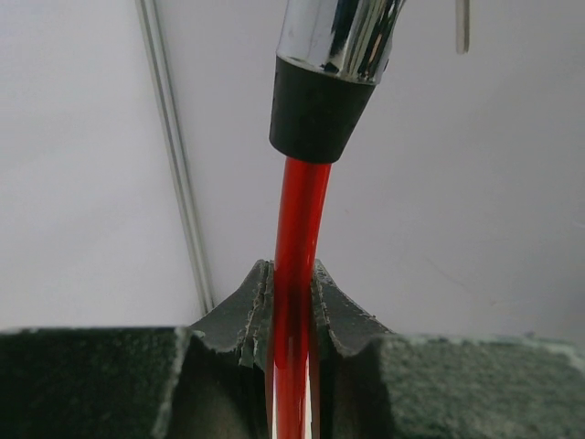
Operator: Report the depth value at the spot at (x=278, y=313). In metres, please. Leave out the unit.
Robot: 0.118
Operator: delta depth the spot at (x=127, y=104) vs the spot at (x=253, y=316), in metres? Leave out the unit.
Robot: 0.559
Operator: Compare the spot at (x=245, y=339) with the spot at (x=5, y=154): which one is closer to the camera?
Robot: spot at (x=245, y=339)
